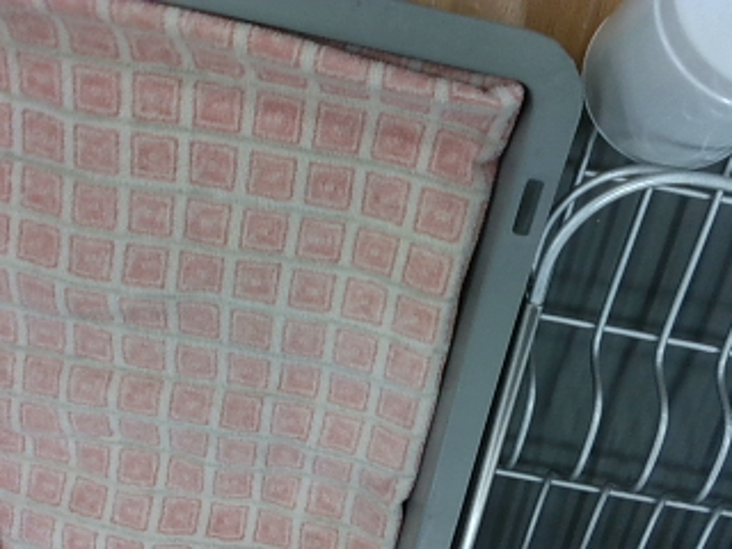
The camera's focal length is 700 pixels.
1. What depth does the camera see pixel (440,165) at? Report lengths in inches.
Looks like 10.2 in.
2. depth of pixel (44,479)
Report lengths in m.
I'd estimate 0.335 m.
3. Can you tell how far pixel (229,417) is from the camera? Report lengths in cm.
30.9 cm or so.
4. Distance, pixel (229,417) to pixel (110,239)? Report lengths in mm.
Roughly 92 mm in a straight line.
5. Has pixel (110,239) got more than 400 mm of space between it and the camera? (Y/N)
N.
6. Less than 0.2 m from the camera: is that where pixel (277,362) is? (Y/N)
N.
